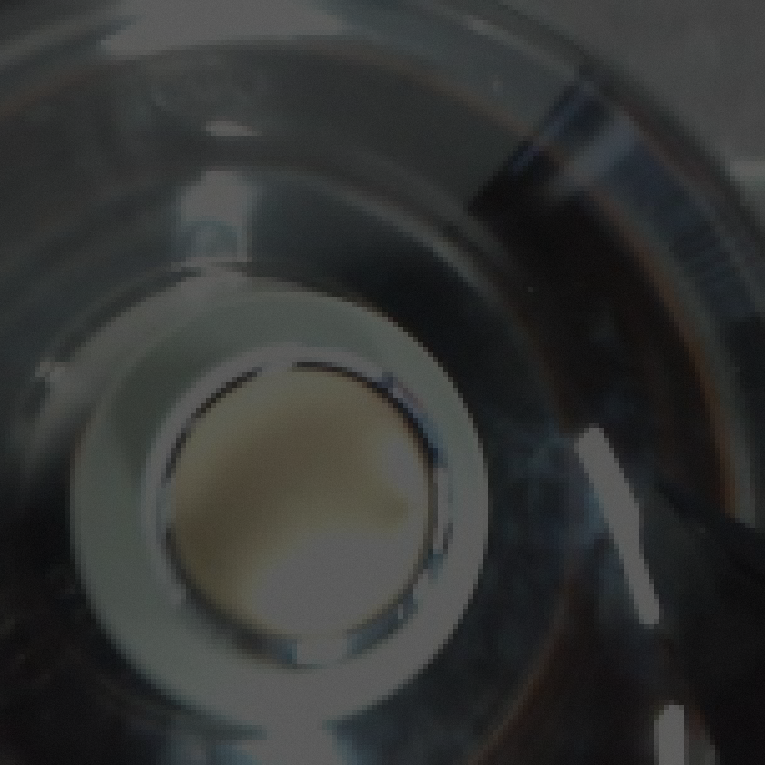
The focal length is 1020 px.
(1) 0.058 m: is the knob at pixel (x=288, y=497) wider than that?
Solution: no
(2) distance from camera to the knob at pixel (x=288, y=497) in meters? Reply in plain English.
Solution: It's roughly 0.148 m from the lens.
